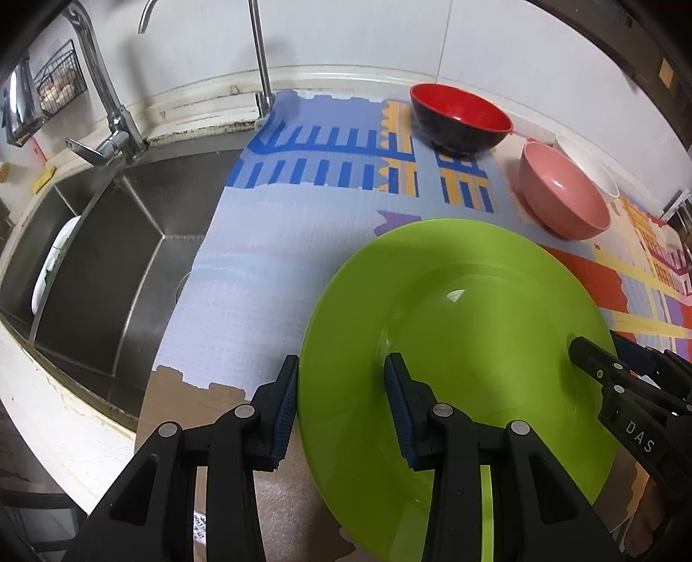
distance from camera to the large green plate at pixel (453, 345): 14.1 centimeters.
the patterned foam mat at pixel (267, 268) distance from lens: 18.3 centimeters.
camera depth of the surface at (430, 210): 21.0 centimeters.
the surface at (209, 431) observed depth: 7.3 centimeters.
